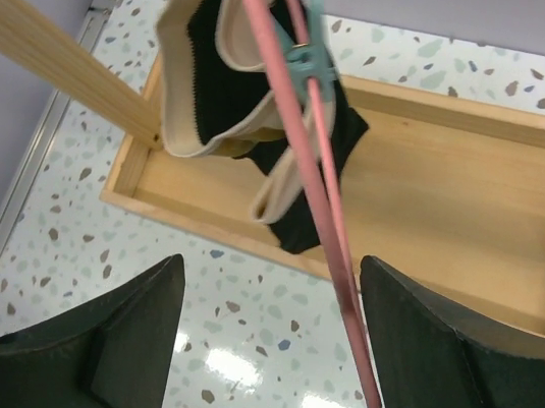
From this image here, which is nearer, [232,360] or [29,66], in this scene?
[29,66]

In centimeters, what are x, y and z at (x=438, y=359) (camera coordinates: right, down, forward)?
(3.2, 3.0, 7.6)

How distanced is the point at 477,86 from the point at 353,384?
15.40 inches

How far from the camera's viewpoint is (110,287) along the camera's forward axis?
55.8 cm

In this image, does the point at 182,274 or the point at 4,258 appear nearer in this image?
the point at 182,274

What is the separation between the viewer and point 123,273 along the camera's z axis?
21.95 inches

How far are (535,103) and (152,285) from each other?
0.525m

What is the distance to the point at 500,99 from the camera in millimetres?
487

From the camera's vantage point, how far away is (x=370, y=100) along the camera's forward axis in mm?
494

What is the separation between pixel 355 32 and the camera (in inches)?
21.72

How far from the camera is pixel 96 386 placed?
74 mm

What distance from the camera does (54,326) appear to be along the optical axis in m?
0.081

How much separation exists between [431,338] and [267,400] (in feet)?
1.480

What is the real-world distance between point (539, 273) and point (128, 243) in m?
0.514

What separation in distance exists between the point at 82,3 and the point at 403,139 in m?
0.600

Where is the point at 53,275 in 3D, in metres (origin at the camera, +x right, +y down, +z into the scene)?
(-0.322, 0.105, 0.584)

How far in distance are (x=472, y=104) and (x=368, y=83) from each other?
0.385ft

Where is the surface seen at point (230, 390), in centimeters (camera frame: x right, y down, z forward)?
(-5.2, 23.2, 48.9)

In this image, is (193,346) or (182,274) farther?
(193,346)

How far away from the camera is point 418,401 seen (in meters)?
0.087

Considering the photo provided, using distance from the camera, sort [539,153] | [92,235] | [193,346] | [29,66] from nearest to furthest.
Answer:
[29,66] < [539,153] < [193,346] < [92,235]

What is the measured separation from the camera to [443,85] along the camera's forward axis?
0.507 meters

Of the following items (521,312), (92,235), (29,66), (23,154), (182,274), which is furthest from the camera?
(23,154)
